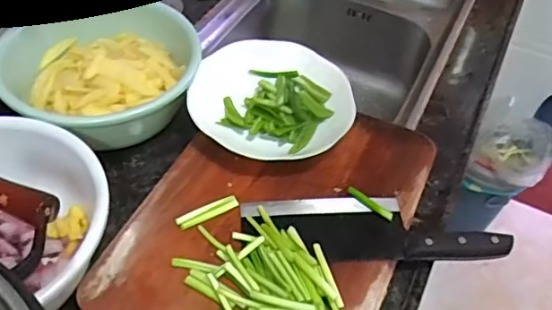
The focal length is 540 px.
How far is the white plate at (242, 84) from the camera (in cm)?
70.5
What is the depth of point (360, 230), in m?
0.589
